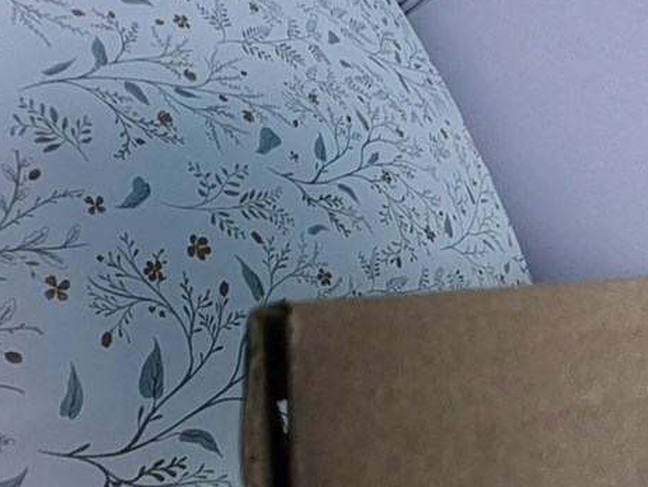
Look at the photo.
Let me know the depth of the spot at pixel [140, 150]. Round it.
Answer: 11 inches
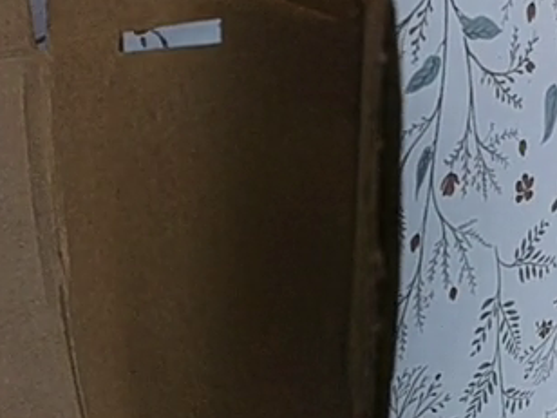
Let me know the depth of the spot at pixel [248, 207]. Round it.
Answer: 5 inches
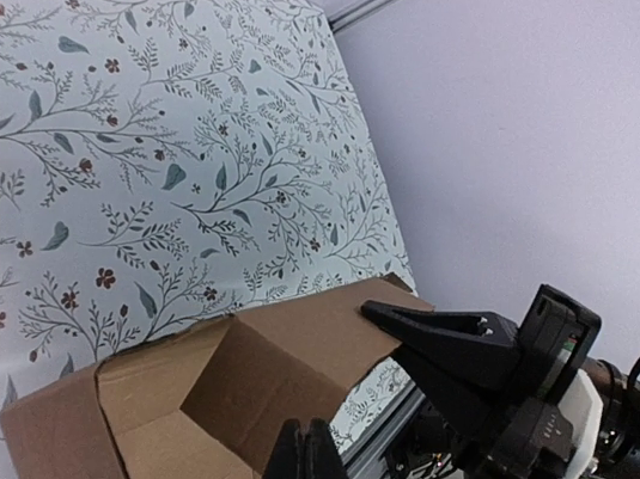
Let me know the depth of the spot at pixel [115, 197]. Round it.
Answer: 12 inches
